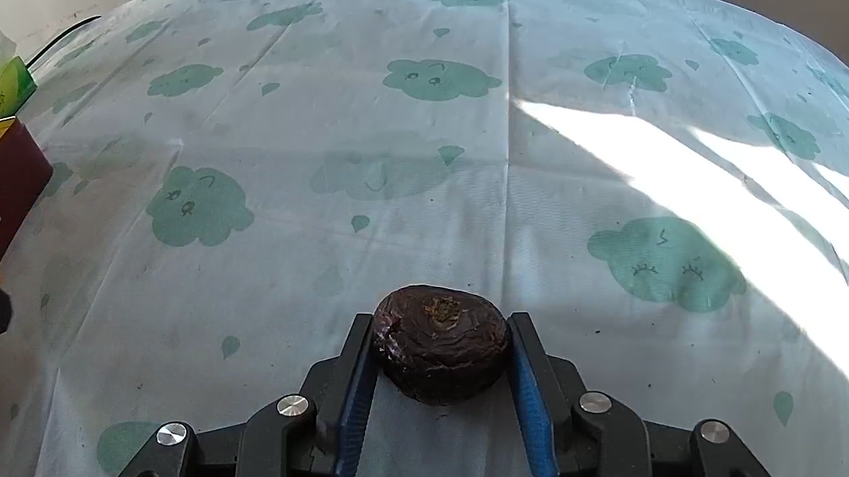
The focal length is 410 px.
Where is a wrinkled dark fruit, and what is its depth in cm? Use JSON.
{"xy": [439, 342], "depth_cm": 10.1}
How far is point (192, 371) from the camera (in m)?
0.118
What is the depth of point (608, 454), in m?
0.060
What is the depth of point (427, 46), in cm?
24.8
